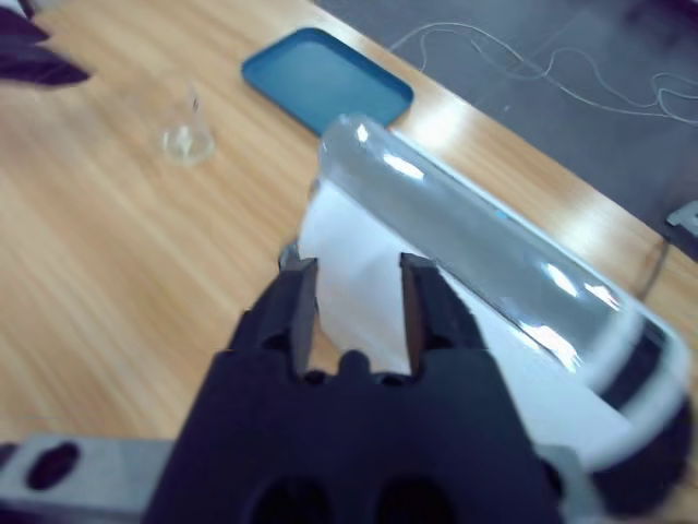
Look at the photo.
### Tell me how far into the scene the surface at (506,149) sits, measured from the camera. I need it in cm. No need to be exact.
48

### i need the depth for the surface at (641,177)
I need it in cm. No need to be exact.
150

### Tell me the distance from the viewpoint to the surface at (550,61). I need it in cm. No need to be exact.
177

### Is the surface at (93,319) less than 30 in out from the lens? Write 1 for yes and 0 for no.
1

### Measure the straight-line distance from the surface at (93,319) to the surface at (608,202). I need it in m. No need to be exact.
0.66

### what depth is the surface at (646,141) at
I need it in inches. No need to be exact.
63

